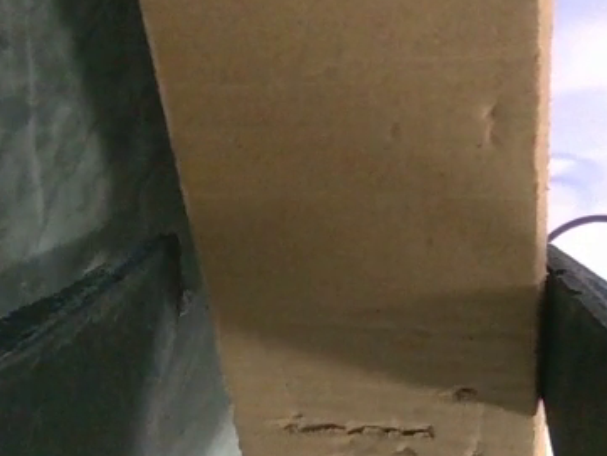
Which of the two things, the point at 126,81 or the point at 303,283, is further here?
the point at 126,81

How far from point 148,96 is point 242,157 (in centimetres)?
6.7

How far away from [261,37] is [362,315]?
0.167 feet

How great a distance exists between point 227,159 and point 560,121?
25.10 inches

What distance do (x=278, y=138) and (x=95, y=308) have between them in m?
0.037

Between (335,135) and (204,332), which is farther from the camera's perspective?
(204,332)

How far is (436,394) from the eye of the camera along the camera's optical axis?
0.439 feet

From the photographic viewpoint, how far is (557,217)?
2.489ft

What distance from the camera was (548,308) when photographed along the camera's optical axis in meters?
0.123

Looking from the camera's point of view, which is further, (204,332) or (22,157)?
(204,332)

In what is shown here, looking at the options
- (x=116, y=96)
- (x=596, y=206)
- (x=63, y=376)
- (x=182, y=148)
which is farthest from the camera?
(x=596, y=206)

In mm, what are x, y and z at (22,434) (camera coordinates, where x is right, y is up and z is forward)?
(-32, -24, 90)

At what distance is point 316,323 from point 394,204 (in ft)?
0.092

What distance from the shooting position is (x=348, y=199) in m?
0.118

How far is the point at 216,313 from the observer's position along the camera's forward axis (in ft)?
0.445

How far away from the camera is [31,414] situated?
0.092m

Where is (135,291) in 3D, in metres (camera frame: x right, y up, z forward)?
(-0.028, -0.010, 0.126)

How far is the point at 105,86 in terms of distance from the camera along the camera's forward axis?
0.529ft

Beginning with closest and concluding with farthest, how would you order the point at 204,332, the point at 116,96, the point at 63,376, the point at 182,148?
the point at 63,376 → the point at 182,148 → the point at 116,96 → the point at 204,332

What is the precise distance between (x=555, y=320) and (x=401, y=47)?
0.053 m

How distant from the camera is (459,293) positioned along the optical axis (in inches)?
4.81

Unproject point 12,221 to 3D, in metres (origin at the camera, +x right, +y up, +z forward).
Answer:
(-0.053, 0.002, 0.141)

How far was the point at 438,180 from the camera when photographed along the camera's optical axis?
113 mm
